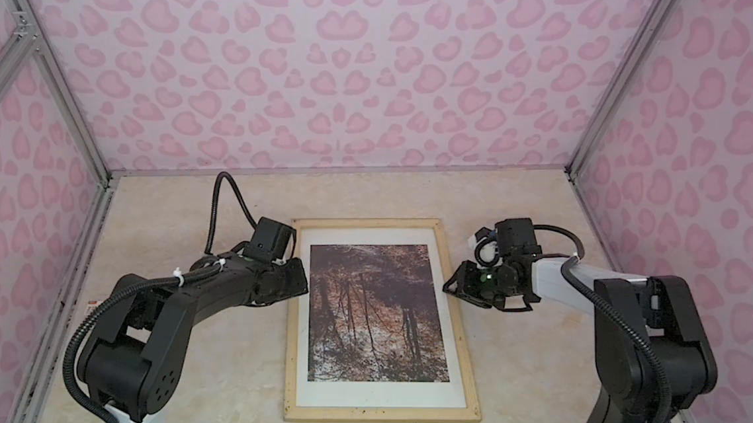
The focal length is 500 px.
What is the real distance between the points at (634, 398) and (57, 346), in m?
0.95
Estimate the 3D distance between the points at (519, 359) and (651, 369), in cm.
45.4
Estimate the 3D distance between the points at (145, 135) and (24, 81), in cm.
27.8
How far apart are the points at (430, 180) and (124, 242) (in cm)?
73.3
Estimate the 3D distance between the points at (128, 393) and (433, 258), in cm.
70.7
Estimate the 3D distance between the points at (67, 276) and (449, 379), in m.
0.83
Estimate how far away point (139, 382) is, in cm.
49.9
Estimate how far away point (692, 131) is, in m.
0.90
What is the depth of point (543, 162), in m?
1.26
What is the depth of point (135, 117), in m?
1.14
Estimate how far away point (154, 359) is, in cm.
50.7
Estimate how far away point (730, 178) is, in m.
0.83
